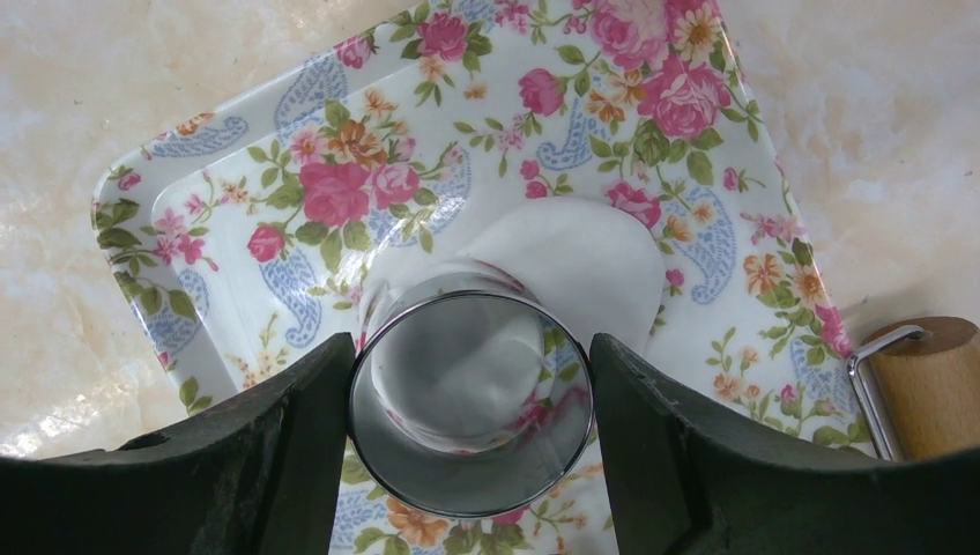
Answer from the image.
Which way, left or right, should a helper shove the wooden handle at x=927, y=369, as seen by the camera, so the gap between it and the gripper grows?
Answer: Right
Which sideways error, left or right from the camera's view, does the gripper have when the wooden handle at x=927, y=369 is the reference?
Answer: Left
